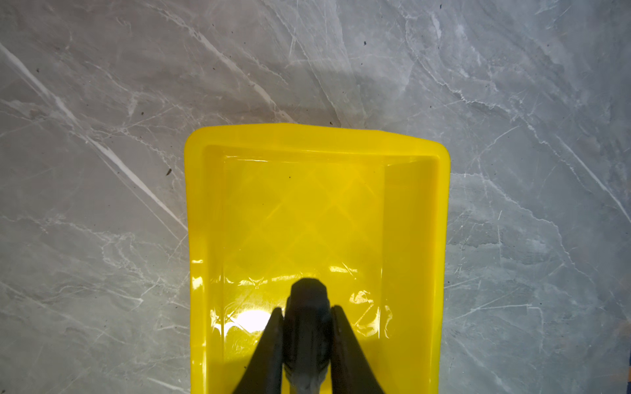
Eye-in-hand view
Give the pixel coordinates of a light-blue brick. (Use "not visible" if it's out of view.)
not visible
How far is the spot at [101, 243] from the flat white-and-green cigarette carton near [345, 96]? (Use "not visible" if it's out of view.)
not visible
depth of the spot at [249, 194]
approx. 0.20 metres
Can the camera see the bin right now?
yes
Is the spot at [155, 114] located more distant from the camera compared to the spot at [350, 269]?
no
